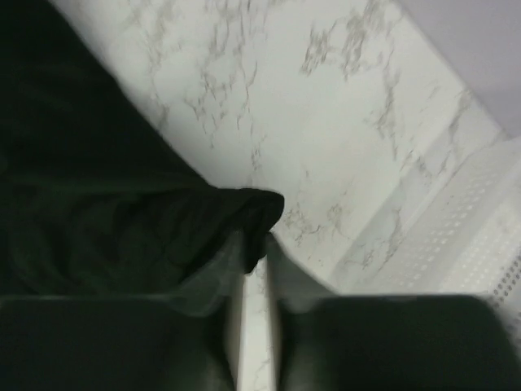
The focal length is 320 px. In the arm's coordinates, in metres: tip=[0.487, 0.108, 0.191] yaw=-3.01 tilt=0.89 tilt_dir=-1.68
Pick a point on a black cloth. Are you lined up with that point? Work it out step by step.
Black cloth: at (106, 213)
Spot straight below the gripper: (213, 220)
Offset right in the image ~ -0.086 m
Offset up in the image ~ 0.006 m
Image right, in the arm's axes = (cos(yaw), sin(yaw)) = (cos(-3.01), sin(-3.01)) = (-0.991, -0.131)
Image up, in the arm's axes = (-sin(yaw), cos(yaw)) = (0.131, -0.991)
Move = offset right * image right + offset up * image up = -0.086 * (-0.991, -0.131) + 0.006 * (0.131, -0.991) = (0.086, 0.005) m
Goal = tip + move = (0.487, 0.108) + (0.086, 0.005) = (0.573, 0.113) m
Distance to move = sqrt(0.086**2 + 0.005**2) = 0.086 m
Lined up (within 0.02 m)? 0.086 >= 0.02, so no
